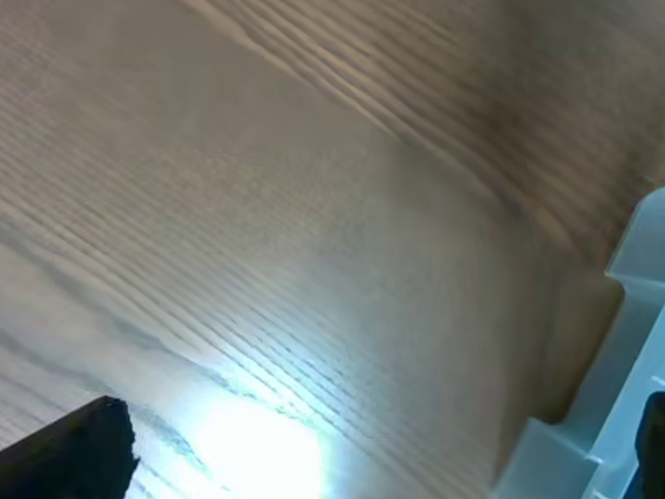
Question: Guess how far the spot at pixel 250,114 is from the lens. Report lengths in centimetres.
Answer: I'd estimate 34.4 centimetres.

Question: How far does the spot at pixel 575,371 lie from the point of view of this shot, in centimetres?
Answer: Approximately 33.3 centimetres.

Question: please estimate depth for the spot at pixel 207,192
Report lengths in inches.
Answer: Its depth is about 13.6 inches.

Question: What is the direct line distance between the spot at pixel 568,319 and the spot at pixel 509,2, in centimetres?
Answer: Just about 21.0 centimetres.

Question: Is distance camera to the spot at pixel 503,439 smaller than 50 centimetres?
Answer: Yes.

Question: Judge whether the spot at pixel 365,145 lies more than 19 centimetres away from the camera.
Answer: Yes.

